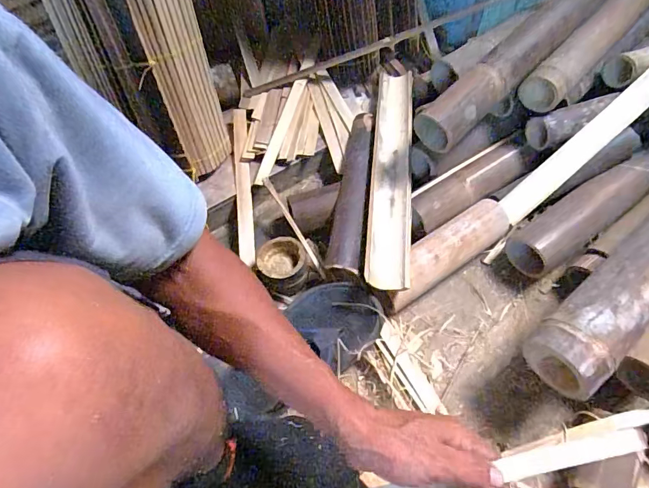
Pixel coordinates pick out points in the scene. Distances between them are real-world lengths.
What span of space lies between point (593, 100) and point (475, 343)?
468 millimetres

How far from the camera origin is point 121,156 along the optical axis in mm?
247

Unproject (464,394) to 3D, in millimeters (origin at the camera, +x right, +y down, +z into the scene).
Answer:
(198, 208, 614)

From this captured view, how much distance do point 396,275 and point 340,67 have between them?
0.453m

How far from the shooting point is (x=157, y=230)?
0.305 metres

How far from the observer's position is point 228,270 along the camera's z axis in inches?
15.09

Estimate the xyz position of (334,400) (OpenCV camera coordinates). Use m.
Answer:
(0.009, 0.130, 0.369)

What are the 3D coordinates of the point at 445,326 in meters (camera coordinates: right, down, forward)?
(0.186, 0.123, 0.657)

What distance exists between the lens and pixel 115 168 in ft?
0.809

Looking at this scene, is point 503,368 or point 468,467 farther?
point 503,368

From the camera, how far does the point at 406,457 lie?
0.353 m

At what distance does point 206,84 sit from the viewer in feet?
2.254

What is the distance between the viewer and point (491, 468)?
377mm

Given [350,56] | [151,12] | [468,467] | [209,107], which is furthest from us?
[350,56]

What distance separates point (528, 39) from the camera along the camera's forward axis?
661mm

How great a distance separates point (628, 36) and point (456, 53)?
0.344 meters

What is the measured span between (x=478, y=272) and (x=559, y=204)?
18.1 cm

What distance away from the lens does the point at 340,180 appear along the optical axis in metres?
0.743

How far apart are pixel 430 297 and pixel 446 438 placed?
12.82 inches

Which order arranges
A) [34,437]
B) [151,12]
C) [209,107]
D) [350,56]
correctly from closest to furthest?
1. [34,437]
2. [151,12]
3. [209,107]
4. [350,56]

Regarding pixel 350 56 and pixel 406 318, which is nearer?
pixel 406 318

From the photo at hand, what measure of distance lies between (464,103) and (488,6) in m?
0.327

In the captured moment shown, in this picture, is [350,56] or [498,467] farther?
[350,56]
